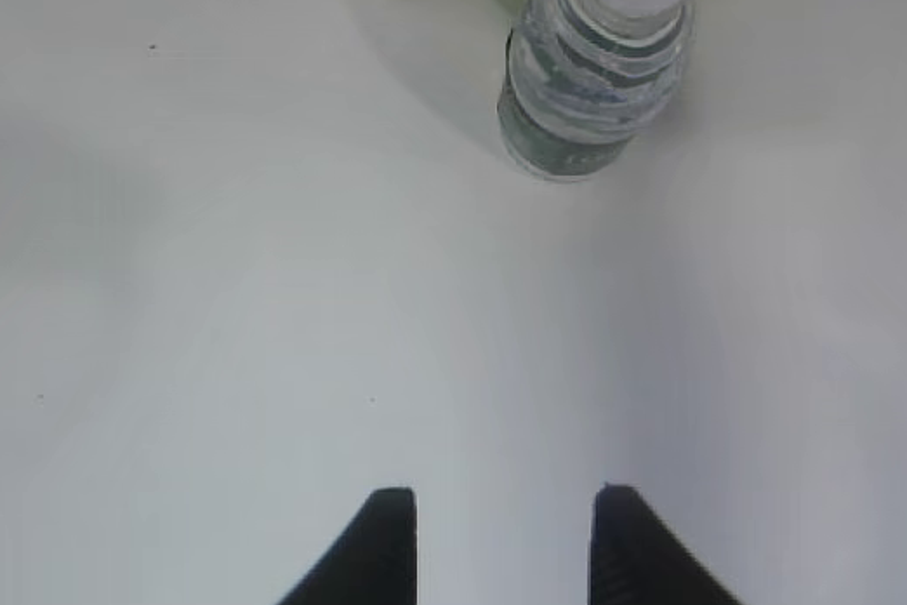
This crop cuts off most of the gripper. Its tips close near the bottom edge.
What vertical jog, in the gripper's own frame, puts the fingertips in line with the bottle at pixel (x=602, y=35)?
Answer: It's 6.5cm up.
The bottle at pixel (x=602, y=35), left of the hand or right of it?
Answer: For the bottle at pixel (x=602, y=35), it's right.
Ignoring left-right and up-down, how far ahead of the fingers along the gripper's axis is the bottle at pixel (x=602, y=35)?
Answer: 16.5cm more.
